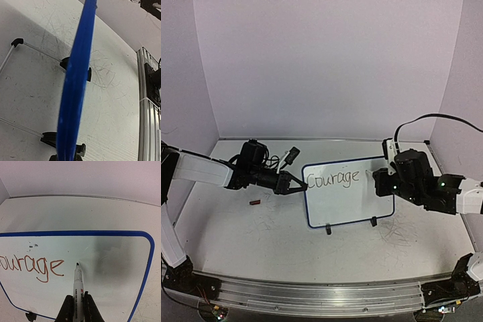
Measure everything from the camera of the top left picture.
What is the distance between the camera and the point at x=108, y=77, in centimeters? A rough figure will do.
44cm
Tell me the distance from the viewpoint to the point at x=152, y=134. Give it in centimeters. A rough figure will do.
42cm
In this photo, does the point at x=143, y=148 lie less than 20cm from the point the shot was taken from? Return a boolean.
false
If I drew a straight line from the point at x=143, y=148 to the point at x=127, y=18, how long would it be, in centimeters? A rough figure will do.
48cm
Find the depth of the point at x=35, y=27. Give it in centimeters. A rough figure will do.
35cm
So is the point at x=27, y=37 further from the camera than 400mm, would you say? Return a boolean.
false
